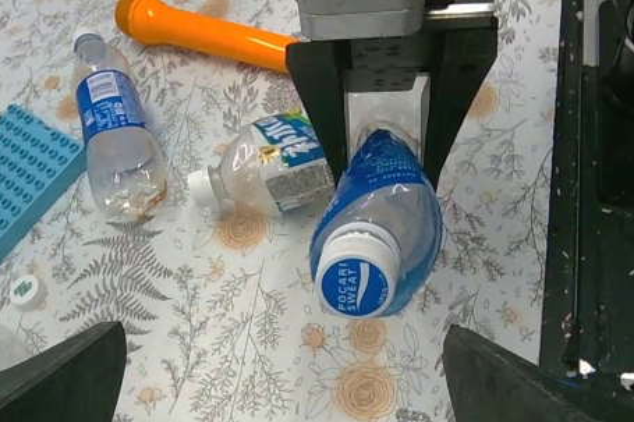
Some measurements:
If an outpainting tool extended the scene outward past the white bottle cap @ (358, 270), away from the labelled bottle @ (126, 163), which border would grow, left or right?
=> right
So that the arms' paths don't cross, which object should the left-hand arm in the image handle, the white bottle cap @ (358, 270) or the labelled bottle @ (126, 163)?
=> the labelled bottle
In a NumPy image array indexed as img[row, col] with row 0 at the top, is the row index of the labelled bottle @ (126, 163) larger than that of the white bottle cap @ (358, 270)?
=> no
